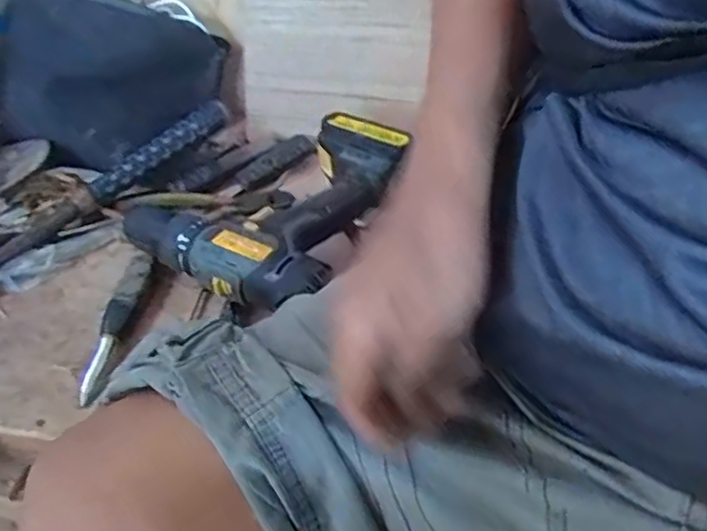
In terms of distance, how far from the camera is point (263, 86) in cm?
65.9

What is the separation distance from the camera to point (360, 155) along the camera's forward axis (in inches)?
21.80

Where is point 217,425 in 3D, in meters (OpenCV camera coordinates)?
(-0.073, 0.085, 0.329)

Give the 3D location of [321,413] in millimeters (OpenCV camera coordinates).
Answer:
(-18, 81, 340)

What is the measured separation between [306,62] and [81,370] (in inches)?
14.42

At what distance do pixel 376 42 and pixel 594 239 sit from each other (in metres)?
0.43

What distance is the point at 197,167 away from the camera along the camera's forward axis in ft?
2.08

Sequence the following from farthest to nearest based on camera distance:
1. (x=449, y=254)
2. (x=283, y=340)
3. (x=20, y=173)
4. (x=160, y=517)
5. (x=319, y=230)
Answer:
(x=20, y=173)
(x=319, y=230)
(x=283, y=340)
(x=160, y=517)
(x=449, y=254)

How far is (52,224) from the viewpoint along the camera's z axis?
0.56 metres

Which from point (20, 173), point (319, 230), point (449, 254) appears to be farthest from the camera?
point (20, 173)

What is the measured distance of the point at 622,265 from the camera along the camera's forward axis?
24.7 centimetres

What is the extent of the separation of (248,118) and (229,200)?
118mm

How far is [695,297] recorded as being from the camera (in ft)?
0.72

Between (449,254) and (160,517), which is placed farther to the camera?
(160,517)

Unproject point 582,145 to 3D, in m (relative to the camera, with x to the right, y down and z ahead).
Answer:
(0.093, -0.049, 0.256)

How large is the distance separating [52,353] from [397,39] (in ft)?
1.41

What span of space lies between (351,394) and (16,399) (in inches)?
12.55

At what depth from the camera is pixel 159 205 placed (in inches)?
23.34

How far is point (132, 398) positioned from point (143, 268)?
193 mm

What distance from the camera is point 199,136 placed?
0.64m

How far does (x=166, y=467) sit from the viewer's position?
0.33 metres

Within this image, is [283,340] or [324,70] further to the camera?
[324,70]

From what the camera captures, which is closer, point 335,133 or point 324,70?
point 335,133
